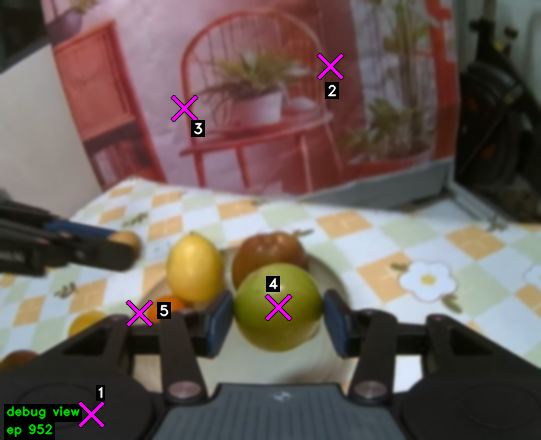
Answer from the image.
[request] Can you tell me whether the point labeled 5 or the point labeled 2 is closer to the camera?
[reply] the point labeled 5
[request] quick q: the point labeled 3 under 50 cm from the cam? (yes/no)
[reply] no
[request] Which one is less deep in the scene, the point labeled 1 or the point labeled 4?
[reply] the point labeled 1
